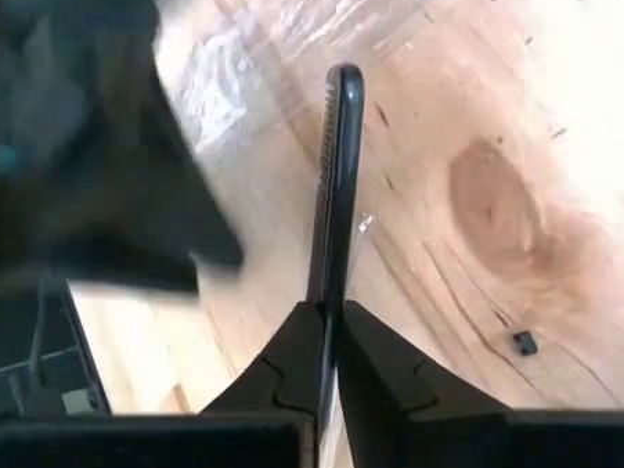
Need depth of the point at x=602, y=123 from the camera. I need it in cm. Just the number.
8.9
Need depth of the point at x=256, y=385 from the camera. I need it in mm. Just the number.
64
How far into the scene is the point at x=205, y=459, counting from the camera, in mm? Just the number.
35
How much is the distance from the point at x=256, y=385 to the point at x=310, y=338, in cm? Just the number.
2.0
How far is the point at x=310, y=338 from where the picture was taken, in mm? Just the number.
83
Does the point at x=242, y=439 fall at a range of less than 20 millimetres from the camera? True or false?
False
